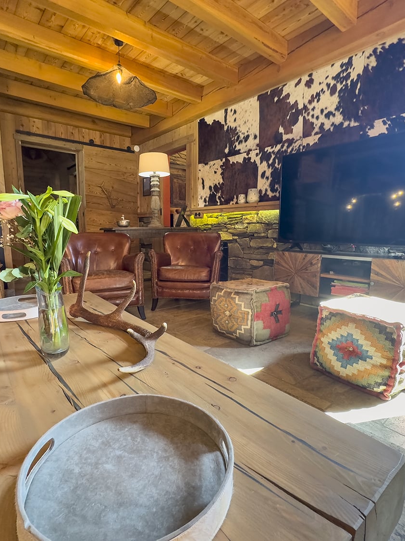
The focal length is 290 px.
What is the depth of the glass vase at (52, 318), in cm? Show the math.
Edges: (51, 292), (56, 357)
Real size ≈ 21.4 cm
Size in pixels = √((56 - 51)² + (357 - 292)²) = 65 px
Depth = focal length · real size / size in pixels = 290 · 21.4 / 65 = 95.5 cm
